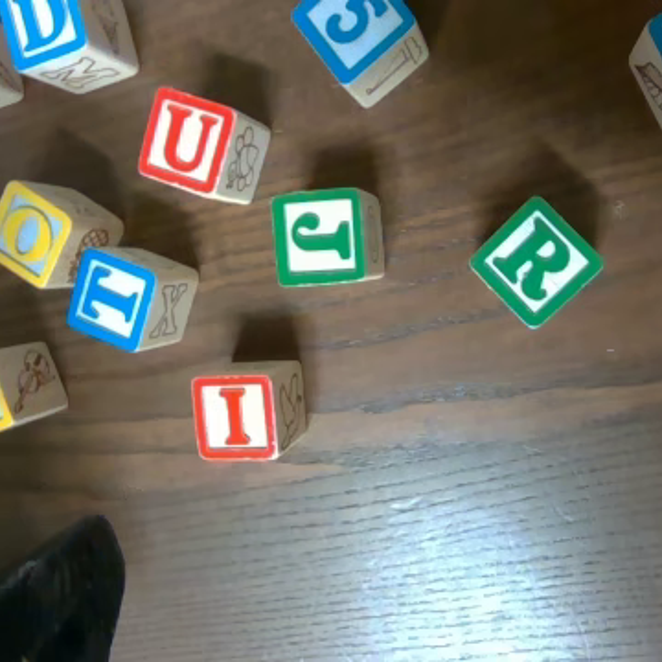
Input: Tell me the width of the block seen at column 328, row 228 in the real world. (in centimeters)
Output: A grasp on the block seen at column 328, row 228 requires a jaw opening of about 3.5 centimetres.
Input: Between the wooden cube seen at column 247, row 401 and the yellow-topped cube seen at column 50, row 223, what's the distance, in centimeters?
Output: A straight line from the wooden cube seen at column 247, row 401 to the yellow-topped cube seen at column 50, row 223 would be 9.6 centimetres long.
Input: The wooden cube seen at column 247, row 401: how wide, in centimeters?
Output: The span of the wooden cube seen at column 247, row 401 from edge to edge is 4.0 centimetres.
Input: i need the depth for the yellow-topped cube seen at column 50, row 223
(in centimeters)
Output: Relative to the camera, the yellow-topped cube seen at column 50, row 223 sits at a depth of 21.1 centimetres.
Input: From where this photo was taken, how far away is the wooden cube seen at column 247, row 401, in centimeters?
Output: The range from the camera to the wooden cube seen at column 247, row 401 is 20.4 centimetres.
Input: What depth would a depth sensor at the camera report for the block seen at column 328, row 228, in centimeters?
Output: Looking through the camera, the block seen at column 328, row 228 is about 19.2 centimetres away.
